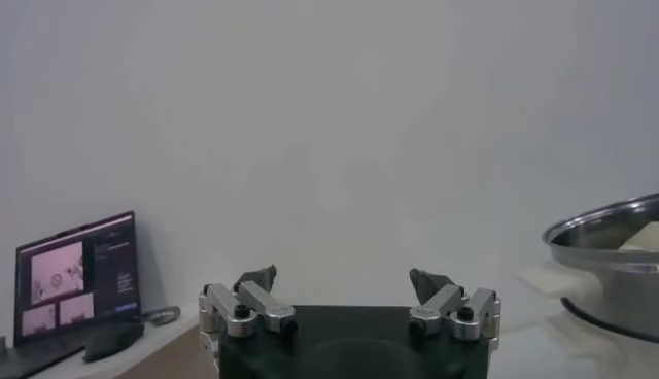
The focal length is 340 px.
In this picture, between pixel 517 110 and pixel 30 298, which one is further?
pixel 30 298

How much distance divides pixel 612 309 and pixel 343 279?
1.667 ft

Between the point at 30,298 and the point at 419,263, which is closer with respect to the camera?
the point at 419,263

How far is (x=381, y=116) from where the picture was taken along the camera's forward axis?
727 millimetres

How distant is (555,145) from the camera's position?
650mm

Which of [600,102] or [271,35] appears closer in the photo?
[600,102]

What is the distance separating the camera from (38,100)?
37.02 inches

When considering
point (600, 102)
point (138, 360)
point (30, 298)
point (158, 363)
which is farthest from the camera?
point (30, 298)

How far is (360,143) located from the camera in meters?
0.737

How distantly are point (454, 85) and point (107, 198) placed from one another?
2.932 feet

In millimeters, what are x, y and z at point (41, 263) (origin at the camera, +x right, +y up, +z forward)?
(-755, -178, 882)

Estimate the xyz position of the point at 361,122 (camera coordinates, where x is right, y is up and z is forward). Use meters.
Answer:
(0.070, 0.158, 0.736)

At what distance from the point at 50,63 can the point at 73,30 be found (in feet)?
0.371

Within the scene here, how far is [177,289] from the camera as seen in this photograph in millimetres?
840

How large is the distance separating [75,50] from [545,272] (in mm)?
1171

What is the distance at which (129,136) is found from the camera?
0.873 metres

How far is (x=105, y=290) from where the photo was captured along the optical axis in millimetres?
820

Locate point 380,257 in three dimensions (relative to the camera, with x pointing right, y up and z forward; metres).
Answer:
(0.109, -0.135, 0.729)

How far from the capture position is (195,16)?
0.832 m

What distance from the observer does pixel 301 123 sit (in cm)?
76.7

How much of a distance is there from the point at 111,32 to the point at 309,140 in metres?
0.624

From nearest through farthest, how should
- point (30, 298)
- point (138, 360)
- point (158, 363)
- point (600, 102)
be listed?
point (138, 360) < point (600, 102) < point (158, 363) < point (30, 298)

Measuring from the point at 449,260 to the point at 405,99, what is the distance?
0.347 meters
